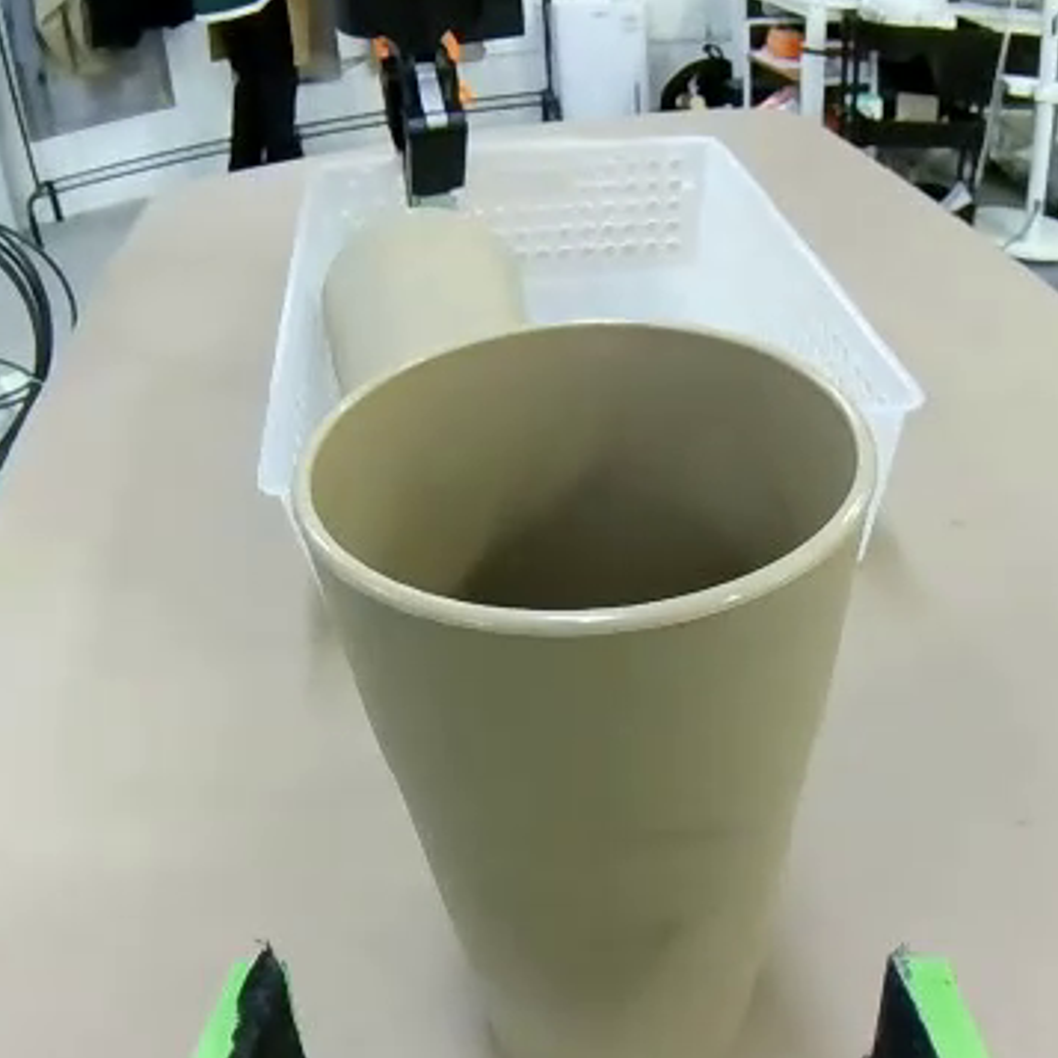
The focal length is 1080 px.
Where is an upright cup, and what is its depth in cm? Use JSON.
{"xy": [585, 665], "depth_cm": 13.1}
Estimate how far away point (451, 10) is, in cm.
40.3
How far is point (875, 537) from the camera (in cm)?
39.8
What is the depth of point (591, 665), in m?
0.13
